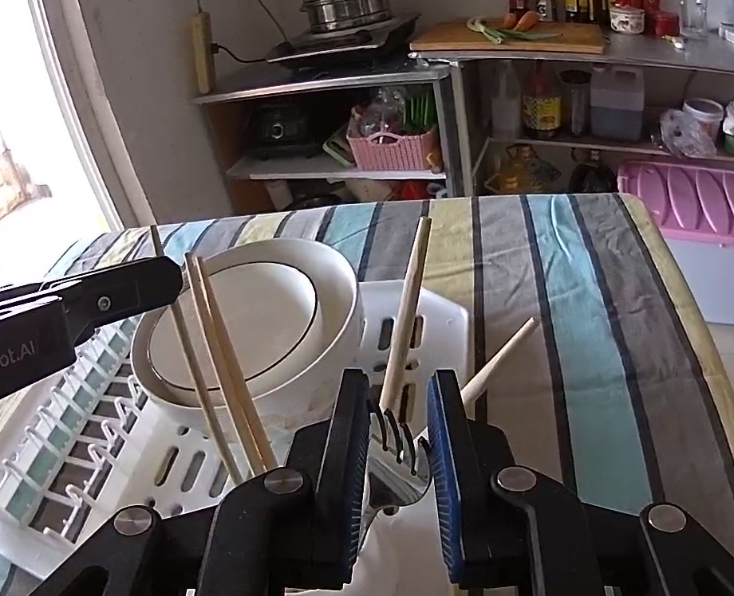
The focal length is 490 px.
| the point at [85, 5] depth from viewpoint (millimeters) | 870 |
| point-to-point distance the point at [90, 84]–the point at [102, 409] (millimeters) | 1009 |
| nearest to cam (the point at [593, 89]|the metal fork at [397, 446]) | metal fork at [397, 446] |
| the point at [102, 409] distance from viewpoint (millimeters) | 355 |
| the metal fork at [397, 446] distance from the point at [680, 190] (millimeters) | 1302 |
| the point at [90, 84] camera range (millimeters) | 1000 |
